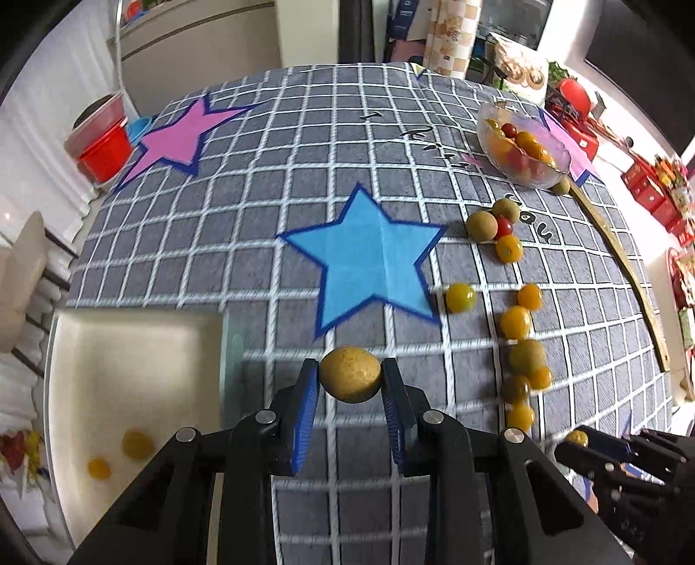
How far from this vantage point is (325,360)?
4.42 inches

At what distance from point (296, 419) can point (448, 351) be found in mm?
123

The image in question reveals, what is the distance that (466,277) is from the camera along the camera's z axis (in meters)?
0.190

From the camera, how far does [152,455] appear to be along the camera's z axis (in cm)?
12.8

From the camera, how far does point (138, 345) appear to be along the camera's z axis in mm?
160

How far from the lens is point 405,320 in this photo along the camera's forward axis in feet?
0.581

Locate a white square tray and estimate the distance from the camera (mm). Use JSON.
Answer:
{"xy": [130, 330], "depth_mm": 164}

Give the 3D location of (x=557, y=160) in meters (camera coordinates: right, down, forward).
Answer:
(0.247, -0.163, 0.217)

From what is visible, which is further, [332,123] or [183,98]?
[183,98]

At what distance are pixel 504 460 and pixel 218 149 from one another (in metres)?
0.347

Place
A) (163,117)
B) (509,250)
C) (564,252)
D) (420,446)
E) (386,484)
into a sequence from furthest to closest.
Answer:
(163,117), (564,252), (509,250), (386,484), (420,446)

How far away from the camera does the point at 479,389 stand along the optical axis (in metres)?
0.159

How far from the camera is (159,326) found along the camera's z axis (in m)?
0.164

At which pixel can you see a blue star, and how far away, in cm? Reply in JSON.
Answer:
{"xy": [369, 257], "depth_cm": 19.5}

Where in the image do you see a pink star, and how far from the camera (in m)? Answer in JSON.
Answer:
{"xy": [173, 139], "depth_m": 0.264}

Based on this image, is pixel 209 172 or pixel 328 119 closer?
pixel 209 172

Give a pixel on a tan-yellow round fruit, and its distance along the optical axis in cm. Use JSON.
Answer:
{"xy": [349, 379], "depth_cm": 10.6}

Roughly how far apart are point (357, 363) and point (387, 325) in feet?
0.231

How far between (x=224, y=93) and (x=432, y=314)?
450 millimetres

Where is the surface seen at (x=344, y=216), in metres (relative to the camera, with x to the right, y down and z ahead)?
(-0.005, -0.065, 0.209)

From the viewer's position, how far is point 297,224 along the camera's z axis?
20.5 cm
